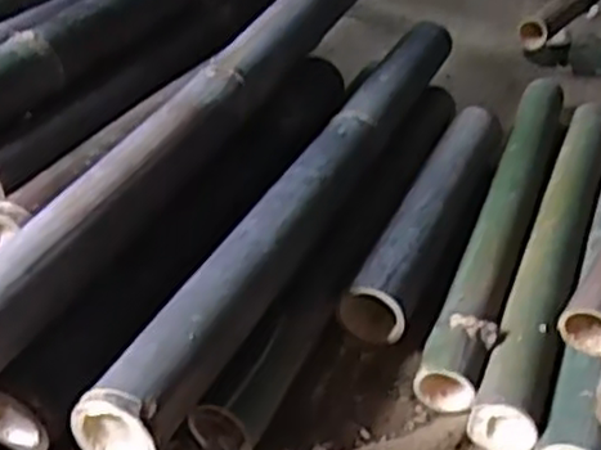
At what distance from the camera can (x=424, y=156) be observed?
108.8cm

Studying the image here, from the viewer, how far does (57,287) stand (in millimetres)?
689

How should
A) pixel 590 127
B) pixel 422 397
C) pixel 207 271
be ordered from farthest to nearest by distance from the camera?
pixel 590 127
pixel 422 397
pixel 207 271

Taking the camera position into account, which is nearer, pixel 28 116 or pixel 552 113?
pixel 28 116

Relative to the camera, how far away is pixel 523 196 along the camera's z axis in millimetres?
1029

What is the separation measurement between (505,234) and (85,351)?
47.6 cm

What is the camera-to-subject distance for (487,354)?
32.12 inches

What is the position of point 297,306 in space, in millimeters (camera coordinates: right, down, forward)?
(-3, 79, 822)

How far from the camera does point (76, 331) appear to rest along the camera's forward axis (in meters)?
0.72

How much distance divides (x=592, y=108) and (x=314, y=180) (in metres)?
0.53

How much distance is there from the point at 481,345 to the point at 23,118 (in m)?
0.50

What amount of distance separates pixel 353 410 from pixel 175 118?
334 mm

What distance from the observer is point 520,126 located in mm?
1139

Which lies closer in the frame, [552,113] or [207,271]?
[207,271]

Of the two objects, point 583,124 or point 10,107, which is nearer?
point 10,107

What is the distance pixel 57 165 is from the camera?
82.8cm

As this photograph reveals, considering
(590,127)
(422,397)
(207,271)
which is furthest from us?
(590,127)

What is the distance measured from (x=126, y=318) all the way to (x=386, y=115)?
42.2cm

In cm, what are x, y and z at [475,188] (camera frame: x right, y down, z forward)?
(21.3, -4.5, 105.0)

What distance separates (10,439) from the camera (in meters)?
0.69

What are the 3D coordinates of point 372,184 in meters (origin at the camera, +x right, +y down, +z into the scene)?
(0.083, -0.047, 0.992)

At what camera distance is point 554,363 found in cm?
81.1

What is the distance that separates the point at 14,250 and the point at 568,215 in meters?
0.64
